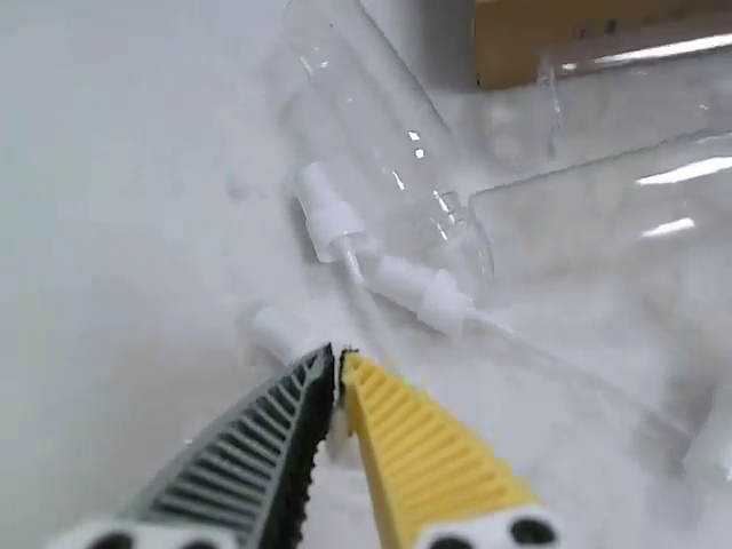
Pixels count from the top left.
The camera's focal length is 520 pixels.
viewer distance to the point at (71, 197) (mm): 281
the point at (504, 187) distance from lens (mm): 209
the point at (719, 483) depth from viewpoint (mm): 169
the point at (21, 376) camera range (mm): 264
depth reading for the point at (591, 121) (mm): 204
